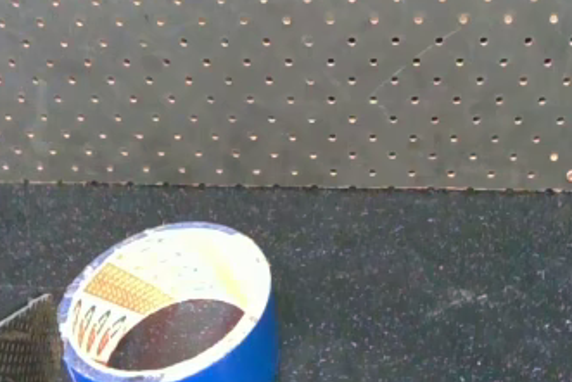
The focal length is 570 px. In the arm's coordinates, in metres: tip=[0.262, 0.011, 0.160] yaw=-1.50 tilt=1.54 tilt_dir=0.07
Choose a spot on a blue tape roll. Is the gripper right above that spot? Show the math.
Blue tape roll: pixel (171, 318)
Where the gripper would land: below the picture
Offset right in the picture ≈ -0.084 m
Offset up in the picture ≈ 0.132 m
Picture right, in the arm's axes = (cos(yaw), sin(yaw)) = (cos(-1.50), sin(-1.50)) = (0.071, -0.997)
Picture up, in the arm's axes = (-sin(yaw), cos(yaw)) = (0.997, 0.071)
Move = offset right × picture right + offset up × picture up = -0.084 × (0.071, -0.997) + 0.132 × (0.997, 0.071) = (0.126, 0.093) m
Target = tip + move = (0.262, 0.011) + (0.126, 0.093) = (0.388, 0.104) m
Distance to move = √(0.126² + 0.093²) = 0.157 m
Lined up (within 0.02 m)? 0.157 ≥ 0.02, so no
